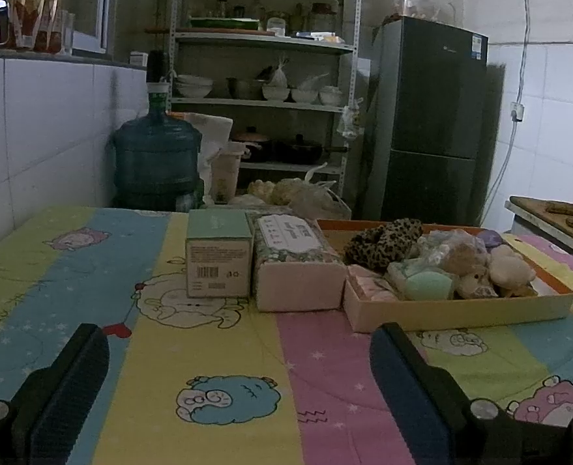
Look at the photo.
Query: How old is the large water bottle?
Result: I can't tell its age from the photo.
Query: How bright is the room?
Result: The room is fairly dim, with soft, muted light.
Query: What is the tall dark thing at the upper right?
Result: It is a dark fridge.
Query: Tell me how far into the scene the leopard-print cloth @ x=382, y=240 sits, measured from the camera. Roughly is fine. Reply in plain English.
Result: It's roughly 47 centimeters from the lens.
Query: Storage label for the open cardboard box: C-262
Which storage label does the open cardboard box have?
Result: Its storage label is C-262.
